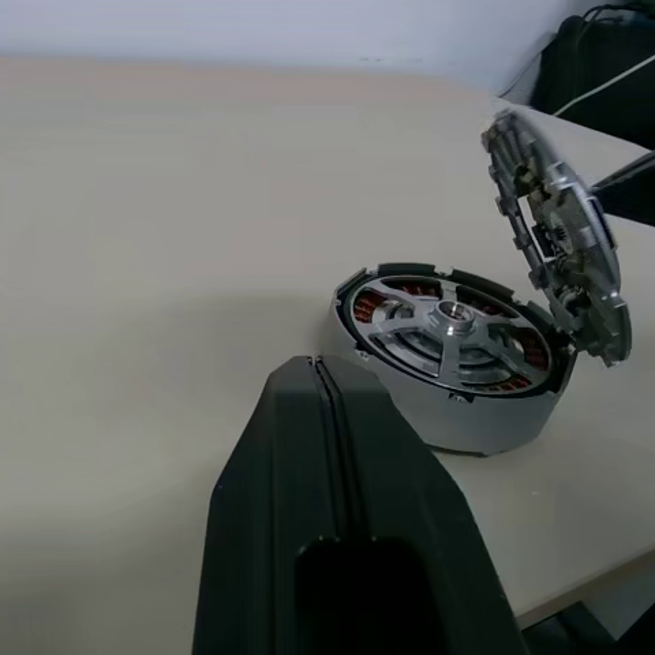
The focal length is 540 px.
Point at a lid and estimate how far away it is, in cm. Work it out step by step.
Position in the image: (565, 242)
Endpoints: (506, 110), (618, 361)
Span in pixels = √((618 - 506)² + (361 - 110)²) = 275 px
True span ≈ 8.1 cm
Depth = focal length · true span / span in pixels = 540 · 8.1 / 275 = 15.9 cm
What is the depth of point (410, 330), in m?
0.200
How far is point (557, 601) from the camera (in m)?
0.151
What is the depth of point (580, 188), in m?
0.143
